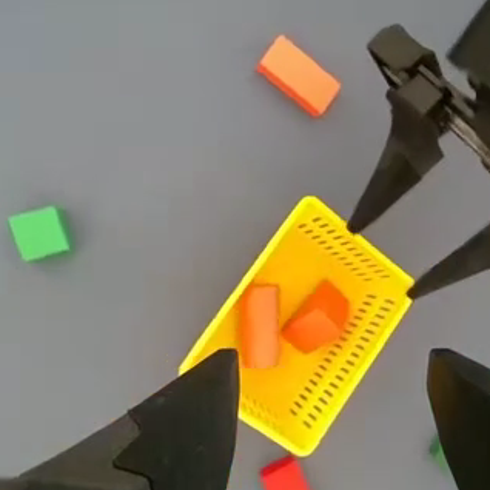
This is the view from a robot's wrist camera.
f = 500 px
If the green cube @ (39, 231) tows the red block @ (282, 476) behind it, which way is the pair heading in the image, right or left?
Left.

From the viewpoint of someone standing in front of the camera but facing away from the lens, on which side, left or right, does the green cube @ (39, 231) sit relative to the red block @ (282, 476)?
Left.

